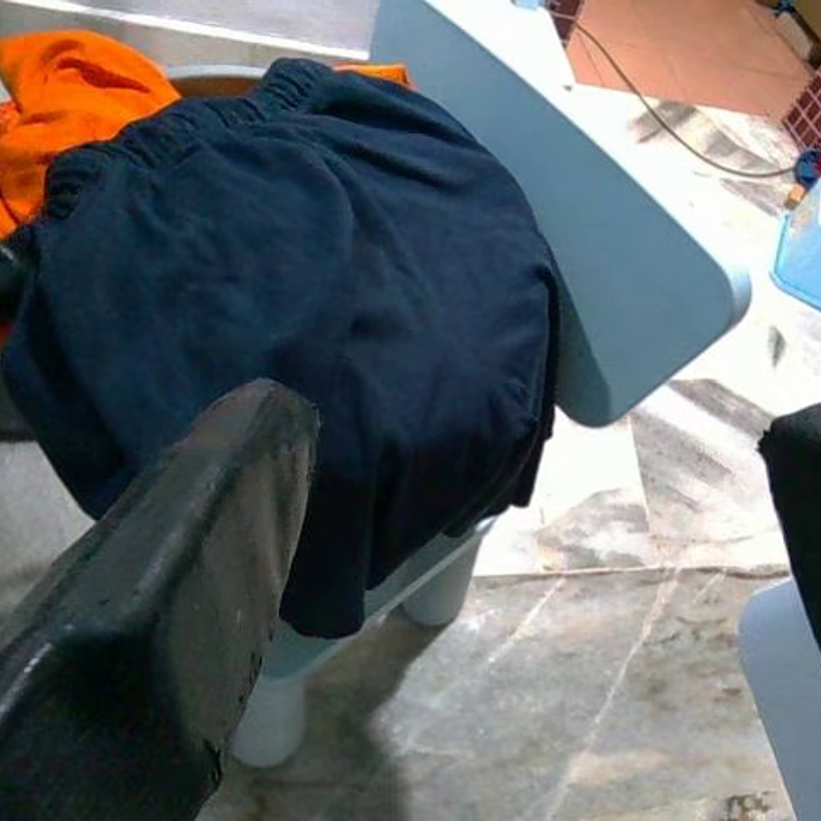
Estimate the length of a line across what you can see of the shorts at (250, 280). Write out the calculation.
Physical span ≈ 29.4 cm
Opposite edges: (135, 125), (439, 534)
Span in the image = √((439 - 135)² + (534 - 125)²) = 510 px
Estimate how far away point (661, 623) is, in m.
1.01
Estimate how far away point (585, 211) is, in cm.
49.3
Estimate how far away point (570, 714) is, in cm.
89.7
